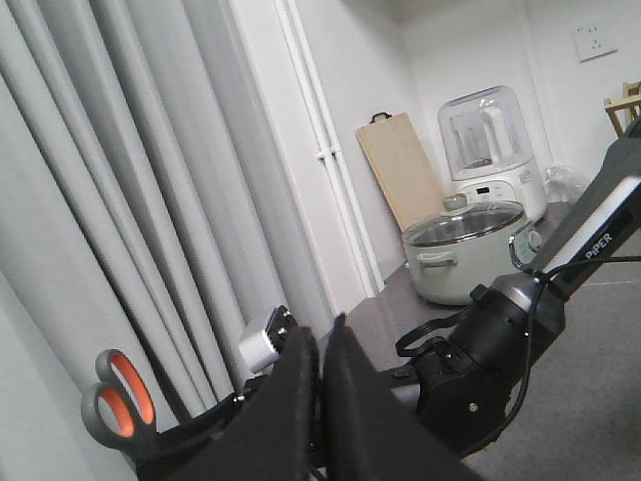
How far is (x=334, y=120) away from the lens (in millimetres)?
1109

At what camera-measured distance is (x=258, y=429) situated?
0.07m

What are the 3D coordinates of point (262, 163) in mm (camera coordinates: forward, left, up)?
(946, 109, 146)

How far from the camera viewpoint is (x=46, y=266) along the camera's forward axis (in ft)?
2.14

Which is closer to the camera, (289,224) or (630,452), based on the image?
(630,452)

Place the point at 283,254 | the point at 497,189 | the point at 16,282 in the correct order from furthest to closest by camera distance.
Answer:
the point at 497,189, the point at 283,254, the point at 16,282

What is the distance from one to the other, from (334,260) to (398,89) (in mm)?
589

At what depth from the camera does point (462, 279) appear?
889mm

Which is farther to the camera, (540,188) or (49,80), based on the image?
(540,188)

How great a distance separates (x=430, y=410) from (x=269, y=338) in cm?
12.1

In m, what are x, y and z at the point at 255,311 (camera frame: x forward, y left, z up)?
(0.913, 0.117, -0.127)

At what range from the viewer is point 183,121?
0.84 meters

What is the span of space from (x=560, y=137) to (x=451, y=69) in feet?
1.15

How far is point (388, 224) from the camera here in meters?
1.24

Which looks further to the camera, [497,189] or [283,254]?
[497,189]

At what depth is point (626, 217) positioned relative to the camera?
35.6 centimetres

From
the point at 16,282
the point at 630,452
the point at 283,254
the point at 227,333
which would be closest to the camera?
the point at 630,452

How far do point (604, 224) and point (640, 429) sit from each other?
0.30 m

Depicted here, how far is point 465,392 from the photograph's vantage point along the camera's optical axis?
0.35 m

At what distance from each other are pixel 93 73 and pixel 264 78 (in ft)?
1.11

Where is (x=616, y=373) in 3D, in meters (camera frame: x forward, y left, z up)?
(0.627, -0.360, -0.161)

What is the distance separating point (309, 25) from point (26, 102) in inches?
25.26

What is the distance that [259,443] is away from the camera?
70 millimetres
